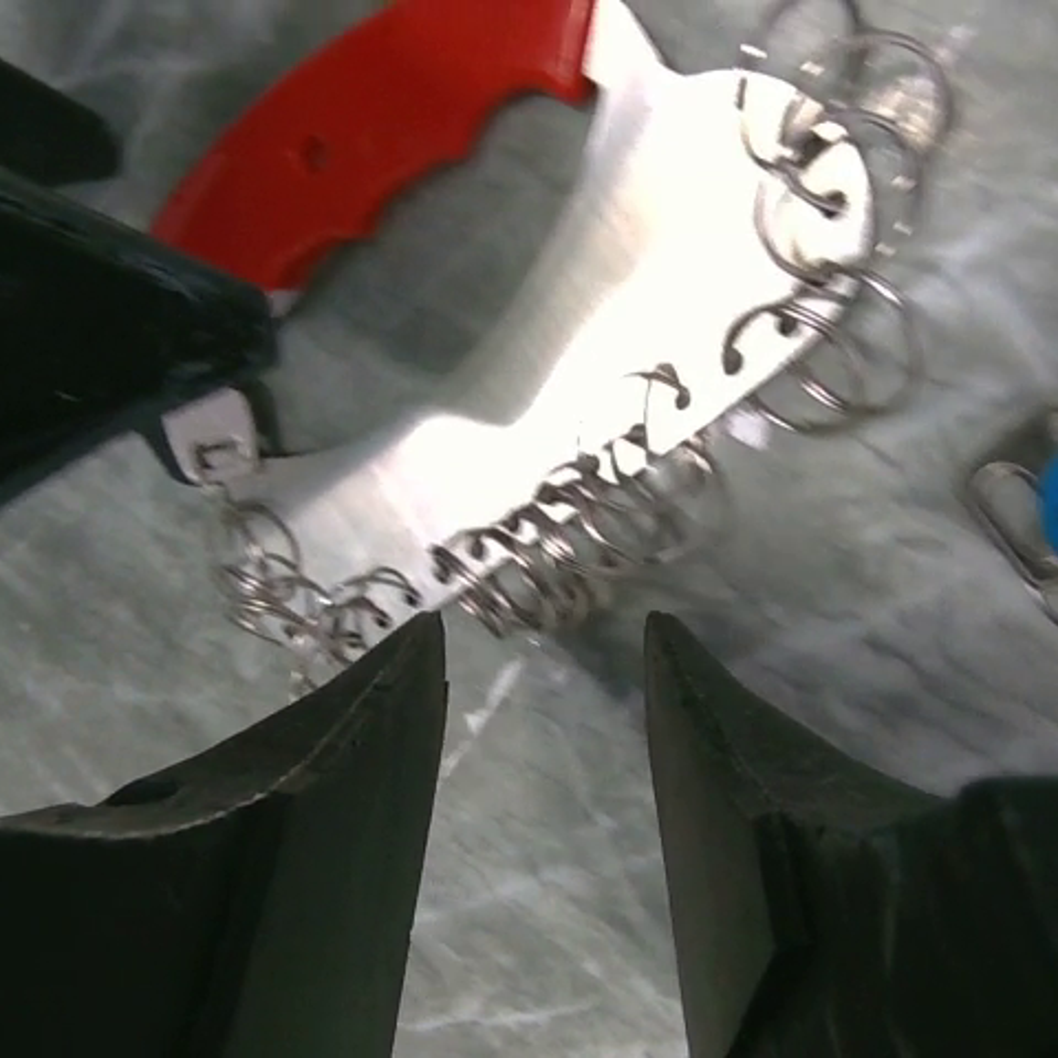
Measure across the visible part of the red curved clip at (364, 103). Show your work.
True size ≈ 2.6 cm
Opposite edges: (327, 48), (415, 180)
Size in pixels = √((415 - 327)² + (180 - 48)²) = 159 px
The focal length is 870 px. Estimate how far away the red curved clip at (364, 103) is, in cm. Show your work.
Depth = focal length · true size / size in pixels = 870 · 2.6 / 159 = 14.2 cm
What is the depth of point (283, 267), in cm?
16.1
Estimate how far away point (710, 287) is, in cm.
13.6
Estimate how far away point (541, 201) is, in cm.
14.5
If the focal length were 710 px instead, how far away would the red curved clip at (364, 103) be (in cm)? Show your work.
Depth = focal length · true size / size in pixels = 710 · 2.6 / 159 = 11.6 cm
